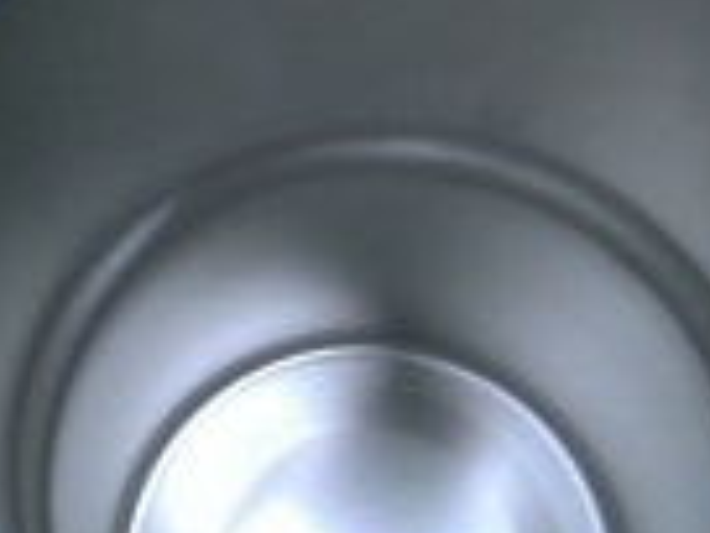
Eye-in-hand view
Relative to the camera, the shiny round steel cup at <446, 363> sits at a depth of 5.1 inches.
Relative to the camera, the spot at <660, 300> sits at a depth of 4.1 inches.
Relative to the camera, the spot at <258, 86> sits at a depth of 3.8 inches.
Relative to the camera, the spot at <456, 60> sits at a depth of 3.9 inches.
